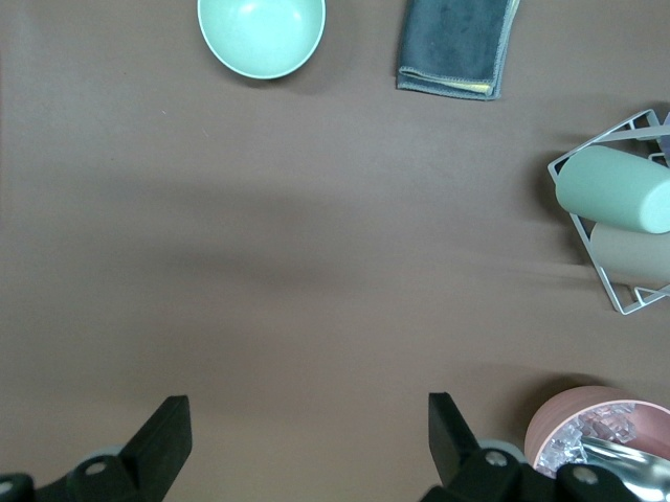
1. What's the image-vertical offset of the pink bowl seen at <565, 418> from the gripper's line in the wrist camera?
173 millimeters down
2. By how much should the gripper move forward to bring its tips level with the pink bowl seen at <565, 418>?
293 millimeters
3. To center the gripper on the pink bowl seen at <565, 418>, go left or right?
right
